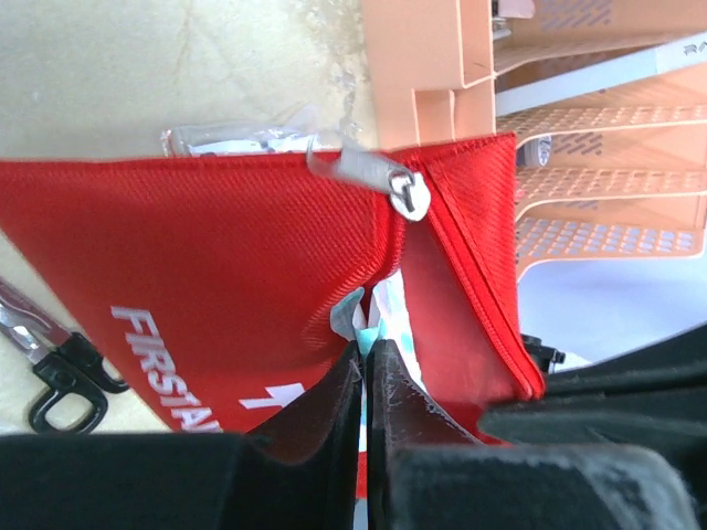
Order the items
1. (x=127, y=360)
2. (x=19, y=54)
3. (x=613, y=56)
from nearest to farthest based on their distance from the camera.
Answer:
(x=127, y=360) → (x=19, y=54) → (x=613, y=56)

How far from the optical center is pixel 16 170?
0.126 m

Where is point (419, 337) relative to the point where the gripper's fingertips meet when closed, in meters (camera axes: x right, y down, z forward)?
(0.015, -0.003, 0.005)

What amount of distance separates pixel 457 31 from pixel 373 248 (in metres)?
0.295

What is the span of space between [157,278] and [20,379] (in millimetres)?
145

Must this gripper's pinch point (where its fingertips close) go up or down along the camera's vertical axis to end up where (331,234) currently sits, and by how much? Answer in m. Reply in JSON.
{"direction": "up", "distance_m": 0.034}

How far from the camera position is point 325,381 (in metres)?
0.110

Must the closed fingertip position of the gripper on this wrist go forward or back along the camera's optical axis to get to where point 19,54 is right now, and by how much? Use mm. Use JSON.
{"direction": "forward", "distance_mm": 72}

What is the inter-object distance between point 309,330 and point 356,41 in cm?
32.2

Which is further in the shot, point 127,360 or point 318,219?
point 127,360

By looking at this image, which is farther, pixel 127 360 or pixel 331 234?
pixel 127 360

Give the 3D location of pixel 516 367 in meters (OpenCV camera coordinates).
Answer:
(0.053, 0.033, 0.150)

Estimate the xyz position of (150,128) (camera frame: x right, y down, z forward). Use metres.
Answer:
(-0.110, -0.074, 0.270)

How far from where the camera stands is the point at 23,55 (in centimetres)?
22.1

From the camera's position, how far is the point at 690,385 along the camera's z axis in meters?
0.146

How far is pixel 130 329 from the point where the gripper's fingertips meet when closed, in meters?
0.079

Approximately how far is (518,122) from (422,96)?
187 millimetres

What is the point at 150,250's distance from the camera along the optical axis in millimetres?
137

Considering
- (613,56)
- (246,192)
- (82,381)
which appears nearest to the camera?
(246,192)

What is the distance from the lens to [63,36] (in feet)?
0.760

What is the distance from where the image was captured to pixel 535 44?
0.596m

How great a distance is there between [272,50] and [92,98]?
0.128m

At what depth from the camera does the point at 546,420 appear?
0.515 feet

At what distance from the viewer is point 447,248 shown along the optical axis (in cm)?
12.3

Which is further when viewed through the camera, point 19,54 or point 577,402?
point 19,54

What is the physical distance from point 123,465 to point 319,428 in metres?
0.051

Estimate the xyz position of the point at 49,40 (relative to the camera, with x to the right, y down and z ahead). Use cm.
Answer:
(-13.7, -10.2, 22.8)
